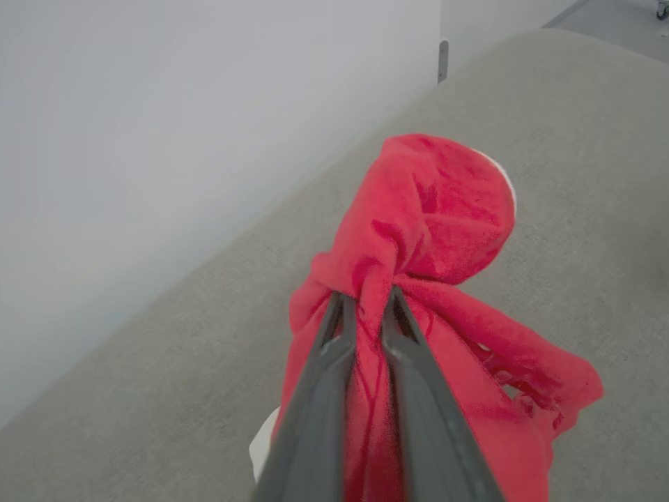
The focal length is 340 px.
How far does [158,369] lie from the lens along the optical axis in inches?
13.69

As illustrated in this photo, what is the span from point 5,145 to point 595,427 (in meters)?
0.534

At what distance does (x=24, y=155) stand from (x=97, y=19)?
0.137 meters

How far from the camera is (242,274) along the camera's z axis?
0.388 meters

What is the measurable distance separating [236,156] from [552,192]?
0.382m

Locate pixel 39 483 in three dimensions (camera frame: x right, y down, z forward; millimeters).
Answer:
(-263, 208, 318)

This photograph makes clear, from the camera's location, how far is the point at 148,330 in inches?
14.91

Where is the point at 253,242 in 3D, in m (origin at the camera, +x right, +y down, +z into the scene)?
(-0.094, -0.009, 0.411)

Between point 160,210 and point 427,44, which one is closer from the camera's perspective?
point 160,210

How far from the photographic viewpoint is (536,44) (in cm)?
51.3

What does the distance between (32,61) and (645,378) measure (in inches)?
21.86

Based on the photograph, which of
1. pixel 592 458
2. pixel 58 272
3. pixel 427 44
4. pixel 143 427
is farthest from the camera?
pixel 427 44

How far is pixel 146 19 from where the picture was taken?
0.312 metres

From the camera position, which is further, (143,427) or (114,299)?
(114,299)

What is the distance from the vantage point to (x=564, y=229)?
0.314 m

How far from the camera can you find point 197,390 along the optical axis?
0.323m

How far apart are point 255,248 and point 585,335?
0.339 metres

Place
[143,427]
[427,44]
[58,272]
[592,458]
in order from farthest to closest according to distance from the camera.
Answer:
[427,44] → [58,272] → [143,427] → [592,458]

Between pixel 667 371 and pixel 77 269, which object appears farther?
pixel 77 269

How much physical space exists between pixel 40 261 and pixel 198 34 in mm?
293

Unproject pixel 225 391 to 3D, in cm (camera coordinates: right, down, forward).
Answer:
(-9.6, 12.4, 31.5)

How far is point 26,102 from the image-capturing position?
298mm

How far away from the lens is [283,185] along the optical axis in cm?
53.3
